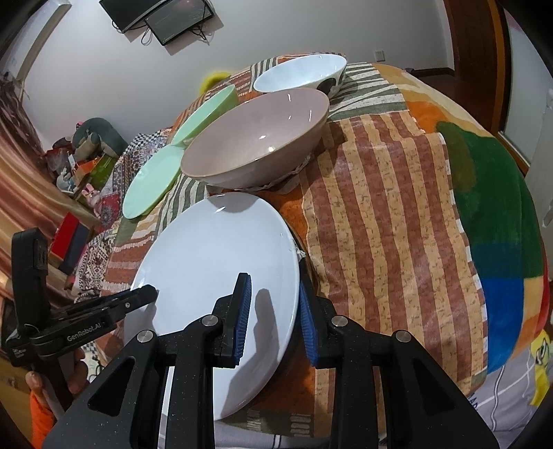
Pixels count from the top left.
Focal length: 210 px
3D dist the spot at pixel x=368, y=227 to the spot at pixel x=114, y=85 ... 1886 mm
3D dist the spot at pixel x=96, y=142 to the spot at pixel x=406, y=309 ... 1966 mm
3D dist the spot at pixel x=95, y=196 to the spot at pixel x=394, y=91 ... 1235 mm
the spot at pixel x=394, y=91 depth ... 184 mm
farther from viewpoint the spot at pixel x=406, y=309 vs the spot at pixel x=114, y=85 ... the spot at pixel x=114, y=85
